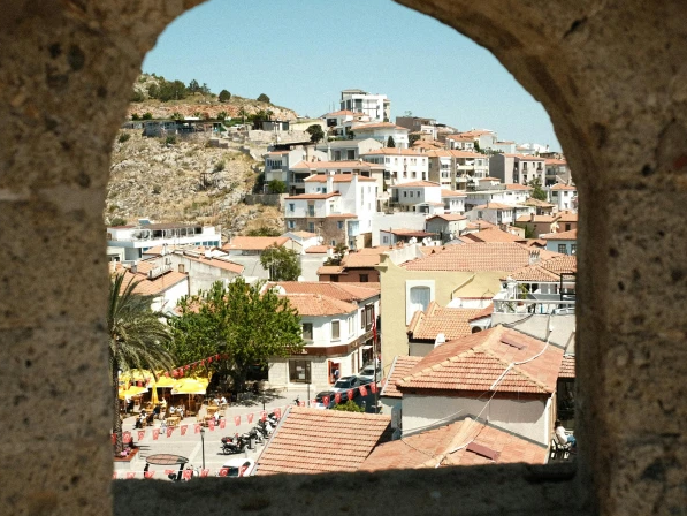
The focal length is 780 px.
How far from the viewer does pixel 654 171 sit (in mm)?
2035

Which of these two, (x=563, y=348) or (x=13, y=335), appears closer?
(x=13, y=335)

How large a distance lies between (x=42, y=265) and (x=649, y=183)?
4.95 feet

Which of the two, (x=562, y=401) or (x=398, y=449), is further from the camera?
(x=562, y=401)

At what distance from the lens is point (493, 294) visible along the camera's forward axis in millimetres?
22583

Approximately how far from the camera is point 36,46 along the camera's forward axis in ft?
5.62

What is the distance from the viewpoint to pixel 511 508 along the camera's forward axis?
8.20 ft

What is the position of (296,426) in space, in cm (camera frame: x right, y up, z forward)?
(-65, -230, 1067)

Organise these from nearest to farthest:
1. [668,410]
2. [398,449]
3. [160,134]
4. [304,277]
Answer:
[668,410], [398,449], [304,277], [160,134]

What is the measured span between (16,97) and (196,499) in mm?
1481

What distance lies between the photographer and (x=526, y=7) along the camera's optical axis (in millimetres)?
2013

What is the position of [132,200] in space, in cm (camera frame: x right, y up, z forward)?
(-1909, 516, 7056)

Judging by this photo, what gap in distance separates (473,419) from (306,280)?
31768 mm

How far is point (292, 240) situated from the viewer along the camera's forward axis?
4467 cm

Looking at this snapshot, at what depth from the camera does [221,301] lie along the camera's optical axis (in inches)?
1070

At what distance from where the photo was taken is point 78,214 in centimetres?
179

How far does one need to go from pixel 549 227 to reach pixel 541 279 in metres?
33.2

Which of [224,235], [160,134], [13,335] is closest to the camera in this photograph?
[13,335]

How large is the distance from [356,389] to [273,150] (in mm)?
46312

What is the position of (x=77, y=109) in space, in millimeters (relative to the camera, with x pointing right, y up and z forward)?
(-603, 335, 1764)

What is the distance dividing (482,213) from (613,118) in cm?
5625

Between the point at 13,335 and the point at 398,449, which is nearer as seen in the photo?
the point at 13,335

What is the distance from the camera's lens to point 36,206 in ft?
5.69
